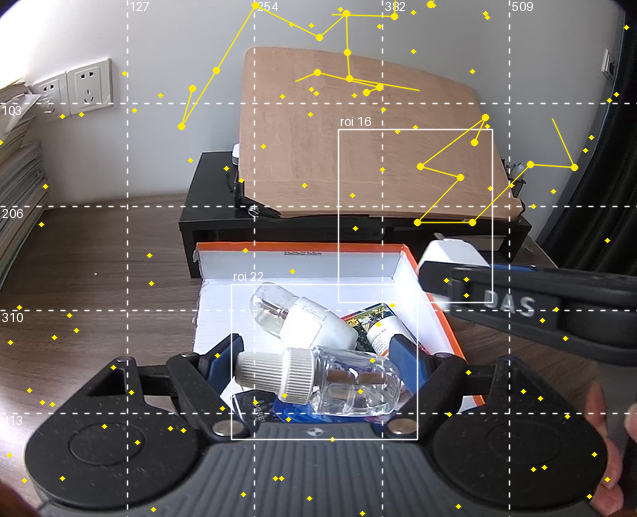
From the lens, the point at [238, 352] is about 12.8 cm away.
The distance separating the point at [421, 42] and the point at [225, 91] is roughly 32.0 cm.
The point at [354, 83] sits 34.2 cm from the camera.
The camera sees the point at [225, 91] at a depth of 36.3 cm.
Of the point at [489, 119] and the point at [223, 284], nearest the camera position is the point at [223, 284].
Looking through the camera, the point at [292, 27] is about 31.5 cm away.
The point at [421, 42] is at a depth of 35.0 cm.
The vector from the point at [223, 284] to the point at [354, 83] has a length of 31.0 cm.
